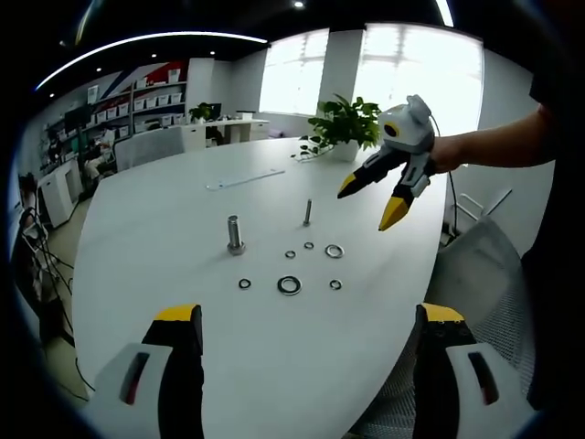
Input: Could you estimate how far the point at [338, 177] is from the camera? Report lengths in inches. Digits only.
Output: 28.3
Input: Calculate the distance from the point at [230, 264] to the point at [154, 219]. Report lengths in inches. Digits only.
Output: 10.0
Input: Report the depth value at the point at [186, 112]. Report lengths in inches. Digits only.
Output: 138.9
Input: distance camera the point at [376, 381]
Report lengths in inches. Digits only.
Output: 6.2
